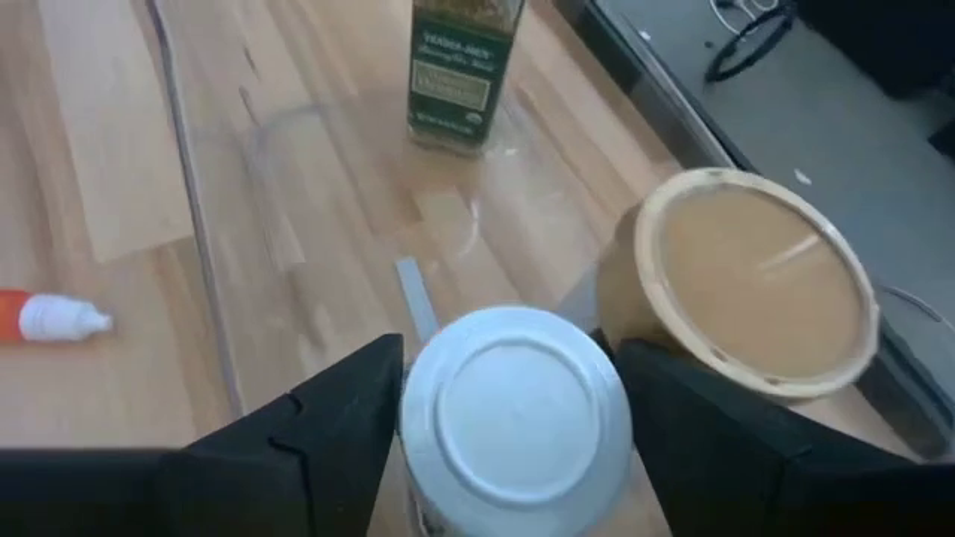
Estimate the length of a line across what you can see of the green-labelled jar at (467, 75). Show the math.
Physical span ≈ 4.3 cm
Opposite edges: (410, 72), (504, 78)
Span in the image = √((504 − 410)² + (78 − 72)²) = 94 px
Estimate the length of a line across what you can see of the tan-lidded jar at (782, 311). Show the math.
Physical span ≈ 5.7 cm
Opposite edges: (658, 187), (852, 381)
Span in the image = √((852 − 658)² + (381 − 187)²) = 274 px
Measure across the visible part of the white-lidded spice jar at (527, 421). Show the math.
Physical span ≈ 4.4 cm
Opposite edges: (400, 421), (630, 421)
Span in the image = 630 − 400 = 230 px
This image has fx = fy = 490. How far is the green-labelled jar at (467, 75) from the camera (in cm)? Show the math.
Distance from the camera = focal length × physical span ÷ span in the image = 490 × 4.3 ÷ 94 = 22.4 cm
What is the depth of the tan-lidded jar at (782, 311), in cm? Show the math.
Distance from the camera = focal length × physical span ÷ span in the image = 490 × 5.7 ÷ 274 = 10.2 cm
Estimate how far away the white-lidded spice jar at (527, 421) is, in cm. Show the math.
Distance from the camera = focal length × physical span ÷ span in the image = 490 × 4.4 ÷ 230 = 9.4 cm
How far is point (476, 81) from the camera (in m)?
0.208
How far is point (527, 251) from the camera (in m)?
0.236
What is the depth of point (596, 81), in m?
0.297
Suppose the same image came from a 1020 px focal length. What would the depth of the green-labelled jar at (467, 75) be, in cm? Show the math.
Distance from the camera = focal length × physical span ÷ span in the image = 1020 × 4.3 ÷ 94 = 46.7 cm
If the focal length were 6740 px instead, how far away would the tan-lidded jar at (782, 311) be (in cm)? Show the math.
Distance from the camera = focal length × physical span ÷ span in the image = 6740 × 5.7 ÷ 274 = 140.2 cm
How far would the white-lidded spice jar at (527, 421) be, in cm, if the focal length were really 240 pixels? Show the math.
Distance from the camera = focal length × physical span ÷ span in the image = 240 × 4.4 ÷ 230 = 4.6 cm
